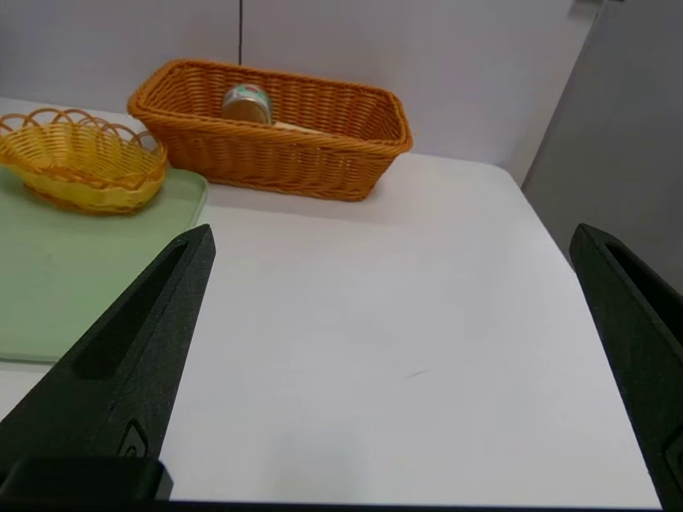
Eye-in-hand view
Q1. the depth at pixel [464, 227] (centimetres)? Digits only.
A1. 52.5

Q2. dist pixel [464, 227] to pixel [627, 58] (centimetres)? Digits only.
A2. 38.4

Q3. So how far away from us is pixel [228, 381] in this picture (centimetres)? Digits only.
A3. 31.9

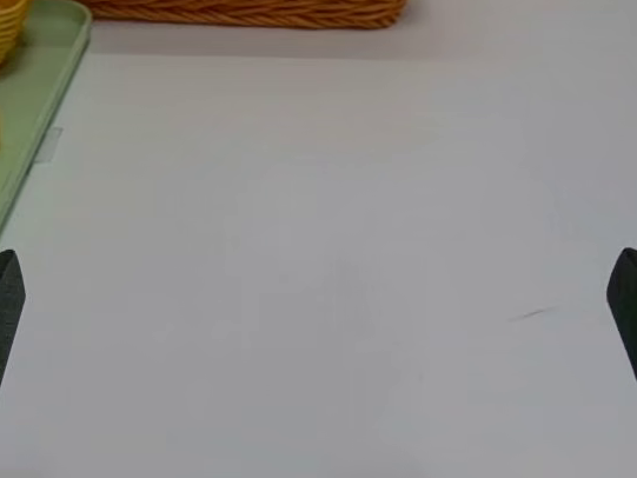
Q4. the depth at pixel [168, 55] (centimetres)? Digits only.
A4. 41.5

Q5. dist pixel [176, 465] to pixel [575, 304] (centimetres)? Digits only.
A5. 15.3

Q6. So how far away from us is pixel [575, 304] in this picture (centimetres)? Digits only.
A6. 27.8

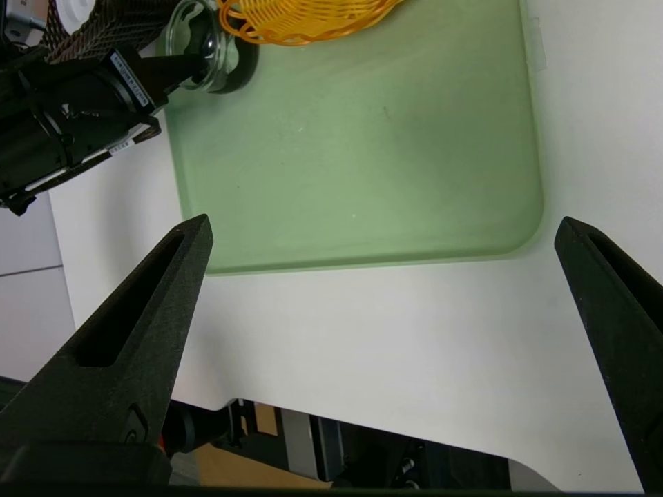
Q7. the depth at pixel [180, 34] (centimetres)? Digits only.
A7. 40.7

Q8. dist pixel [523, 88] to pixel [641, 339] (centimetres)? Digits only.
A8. 22.9

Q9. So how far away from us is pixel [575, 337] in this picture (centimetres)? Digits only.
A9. 26.7

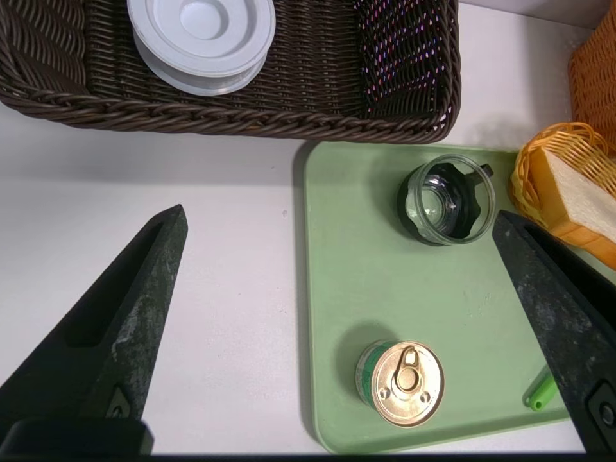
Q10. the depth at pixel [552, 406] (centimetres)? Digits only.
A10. 40.4

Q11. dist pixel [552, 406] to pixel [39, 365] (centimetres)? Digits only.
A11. 46.5

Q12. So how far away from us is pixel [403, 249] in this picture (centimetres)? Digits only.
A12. 37.9

